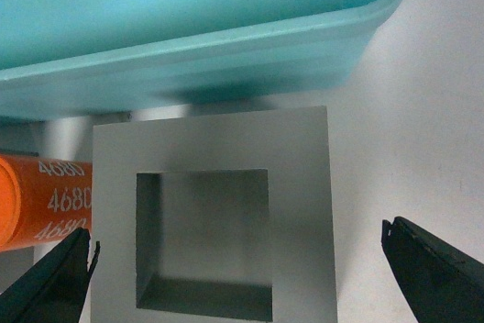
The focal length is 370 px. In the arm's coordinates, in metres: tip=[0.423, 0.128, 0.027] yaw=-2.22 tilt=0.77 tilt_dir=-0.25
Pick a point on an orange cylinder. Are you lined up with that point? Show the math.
Orange cylinder: at (7, 201)
Going straight down, the gripper lands at: (253, 225)
Gap right in the picture ≈ -0.108 m
Gap up in the picture ≈ 0.007 m
Picture right, in the arm's axes = (cos(yaw), sin(yaw)) = (cos(-2.22), sin(-2.22)) = (-0.605, -0.797)
Picture up, in the arm's axes = (-sin(yaw), cos(yaw)) = (0.797, -0.605)
Move = gap right * picture right + gap up * picture up = -0.108 * (-0.605, -0.797) + 0.007 * (0.797, -0.605) = (0.071, 0.082) m
New position = tip + move = (0.423, 0.128) + (0.071, 0.082) = (0.494, 0.210) m
Length of the move = sqrt(0.071^2 + 0.082^2) = 0.108 m
Lined up (within 0.02 m)? 0.108 >= 0.02, so no
